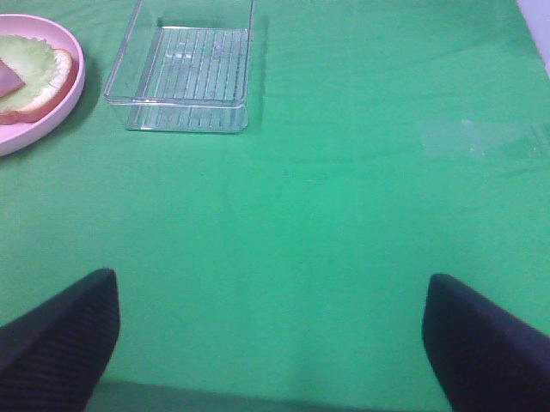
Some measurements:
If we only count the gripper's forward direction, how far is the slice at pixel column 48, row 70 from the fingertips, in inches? Something like 14.3 inches.
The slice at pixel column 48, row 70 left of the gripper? Yes.
